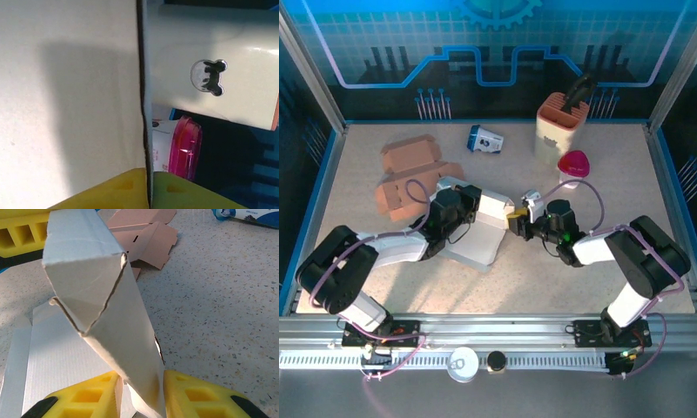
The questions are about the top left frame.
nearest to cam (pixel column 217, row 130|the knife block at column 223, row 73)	the knife block at column 223, row 73
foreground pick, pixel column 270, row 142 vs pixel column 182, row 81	pixel column 182, row 81
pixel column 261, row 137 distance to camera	78.1 centimetres
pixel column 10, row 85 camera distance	10.0 centimetres
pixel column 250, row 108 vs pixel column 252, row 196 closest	pixel column 250, row 108
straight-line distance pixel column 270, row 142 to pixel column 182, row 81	49.4 centimetres
